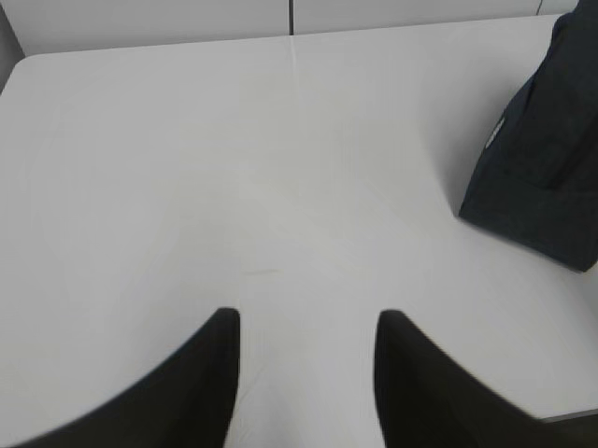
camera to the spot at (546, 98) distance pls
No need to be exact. around 0.37 m
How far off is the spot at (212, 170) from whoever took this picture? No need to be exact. around 0.51 m
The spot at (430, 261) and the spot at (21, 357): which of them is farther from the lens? the spot at (430, 261)
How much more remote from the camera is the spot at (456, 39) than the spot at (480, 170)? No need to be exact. around 0.28 m
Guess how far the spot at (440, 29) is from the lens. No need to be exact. around 0.73 m
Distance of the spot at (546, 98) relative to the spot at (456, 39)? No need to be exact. around 0.38 m
